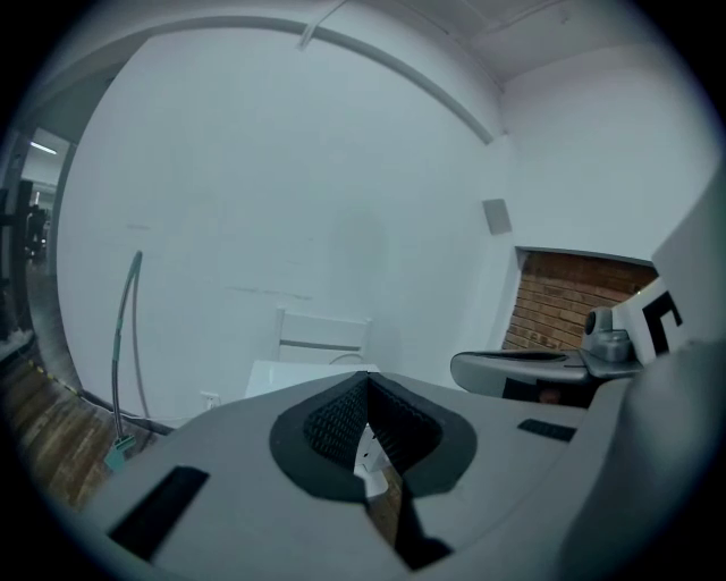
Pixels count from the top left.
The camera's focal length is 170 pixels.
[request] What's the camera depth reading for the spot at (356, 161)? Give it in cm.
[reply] Approx. 53.6 cm
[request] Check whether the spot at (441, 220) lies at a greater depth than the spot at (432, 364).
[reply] No
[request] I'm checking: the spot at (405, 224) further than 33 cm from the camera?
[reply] Yes
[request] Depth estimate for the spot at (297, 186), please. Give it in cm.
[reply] Approx. 48.6 cm
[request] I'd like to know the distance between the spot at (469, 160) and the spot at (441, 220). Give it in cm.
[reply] Approx. 46.4 cm
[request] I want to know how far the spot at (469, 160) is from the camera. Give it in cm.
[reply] Approx. 74.2 cm
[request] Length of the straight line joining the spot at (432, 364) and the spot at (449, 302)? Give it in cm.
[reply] Approx. 37.7 cm
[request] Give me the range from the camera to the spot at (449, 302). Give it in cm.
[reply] Approx. 85.4 cm
